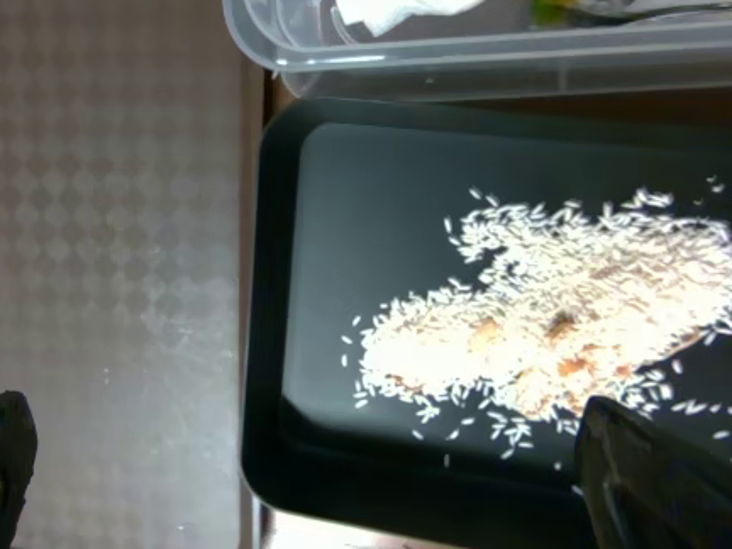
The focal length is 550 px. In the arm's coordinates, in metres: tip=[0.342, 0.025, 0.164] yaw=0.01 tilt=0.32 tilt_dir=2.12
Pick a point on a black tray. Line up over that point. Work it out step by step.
Black tray: at (373, 166)
Spot straight below the gripper: (361, 260)
Offset right in the image ≈ 0.004 m
Offset up in the image ≈ 0.045 m
Image right, in the arm's axes = (cos(yaw), sin(yaw)) = (cos(0.01), sin(0.01)) = (1.000, 0.010)
Image up, in the arm's axes = (-sin(yaw), cos(yaw)) = (-0.010, 1.000)
Move = offset right · image right + offset up · image up = 0.004 · (1.000, 0.010) + 0.045 · (-0.010, 1.000) = (0.004, 0.045) m
New position = tip + move = (0.342, 0.025) + (0.004, 0.045) = (0.346, 0.070) m
Length of the move = √(0.004² + 0.045²) = 0.045 m
Already lined up (within 0.02 m)? 0.045 ≥ 0.02, so no
